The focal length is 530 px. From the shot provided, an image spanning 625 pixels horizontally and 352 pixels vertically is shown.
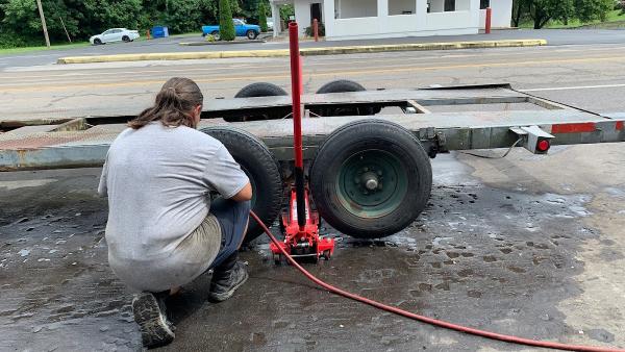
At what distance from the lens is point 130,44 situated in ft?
137

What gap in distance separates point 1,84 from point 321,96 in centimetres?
1351

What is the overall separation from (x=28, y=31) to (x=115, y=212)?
186 feet

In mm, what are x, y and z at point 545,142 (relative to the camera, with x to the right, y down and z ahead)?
(1656, -241, 3752)

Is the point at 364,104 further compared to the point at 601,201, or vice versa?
the point at 364,104

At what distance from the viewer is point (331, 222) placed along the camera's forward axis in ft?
12.6

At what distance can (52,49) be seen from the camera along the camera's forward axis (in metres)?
39.7

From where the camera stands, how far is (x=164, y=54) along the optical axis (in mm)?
23438

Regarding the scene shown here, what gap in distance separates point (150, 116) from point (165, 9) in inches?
2471

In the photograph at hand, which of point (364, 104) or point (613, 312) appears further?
point (364, 104)

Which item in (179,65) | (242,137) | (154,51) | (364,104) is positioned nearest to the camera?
(242,137)

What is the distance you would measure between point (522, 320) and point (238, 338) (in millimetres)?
1625

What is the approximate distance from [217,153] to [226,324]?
103cm

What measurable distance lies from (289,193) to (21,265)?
85.5 inches

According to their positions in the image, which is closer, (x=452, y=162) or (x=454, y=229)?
(x=454, y=229)

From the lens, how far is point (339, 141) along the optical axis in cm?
373

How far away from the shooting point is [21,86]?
14.9 metres

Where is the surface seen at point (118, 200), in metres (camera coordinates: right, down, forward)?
(-1.01, 0.13, 2.76)

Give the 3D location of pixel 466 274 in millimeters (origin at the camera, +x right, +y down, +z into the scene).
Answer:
(1040, 666, 3570)

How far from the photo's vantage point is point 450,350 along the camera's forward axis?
9.16 ft

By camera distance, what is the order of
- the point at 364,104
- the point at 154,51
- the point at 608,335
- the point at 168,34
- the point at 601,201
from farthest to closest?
the point at 168,34
the point at 154,51
the point at 364,104
the point at 601,201
the point at 608,335

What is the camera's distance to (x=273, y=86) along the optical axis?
6762 mm

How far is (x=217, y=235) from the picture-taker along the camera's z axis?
3047 mm
